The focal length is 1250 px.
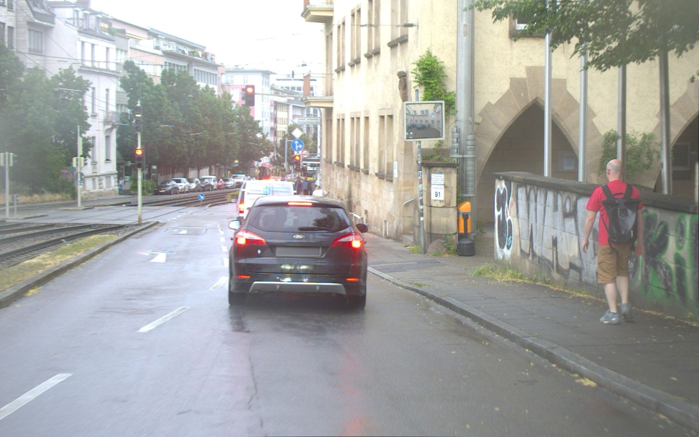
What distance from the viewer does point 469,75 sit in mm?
30040

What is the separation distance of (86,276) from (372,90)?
21.6 m

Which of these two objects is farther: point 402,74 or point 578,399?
point 402,74

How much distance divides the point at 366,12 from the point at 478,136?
16120 mm

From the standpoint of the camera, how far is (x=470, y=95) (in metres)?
30.0

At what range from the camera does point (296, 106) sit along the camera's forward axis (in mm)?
59151

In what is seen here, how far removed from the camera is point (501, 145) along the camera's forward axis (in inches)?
1223

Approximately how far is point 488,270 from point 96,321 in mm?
12365

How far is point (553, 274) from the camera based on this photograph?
19353 millimetres

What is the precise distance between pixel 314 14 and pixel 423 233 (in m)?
24.3

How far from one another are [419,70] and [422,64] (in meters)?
0.65

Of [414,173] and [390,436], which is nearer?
[390,436]

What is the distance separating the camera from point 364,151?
46.5m

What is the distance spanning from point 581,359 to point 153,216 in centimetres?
4219

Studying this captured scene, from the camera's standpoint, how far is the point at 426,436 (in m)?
8.41

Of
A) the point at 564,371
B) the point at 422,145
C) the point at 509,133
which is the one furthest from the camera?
the point at 509,133

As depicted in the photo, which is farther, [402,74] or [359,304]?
[402,74]

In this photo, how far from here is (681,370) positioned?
11.1 m

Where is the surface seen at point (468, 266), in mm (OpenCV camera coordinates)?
(2663, 1132, 27420)

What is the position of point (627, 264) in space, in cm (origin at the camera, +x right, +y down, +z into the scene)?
(302, 54, 1344)

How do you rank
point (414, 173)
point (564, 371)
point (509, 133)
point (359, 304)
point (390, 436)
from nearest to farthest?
point (390, 436), point (564, 371), point (359, 304), point (509, 133), point (414, 173)

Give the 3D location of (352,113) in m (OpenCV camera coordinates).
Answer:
(0.23, -4.01, 50.05)

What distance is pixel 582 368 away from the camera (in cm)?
1128
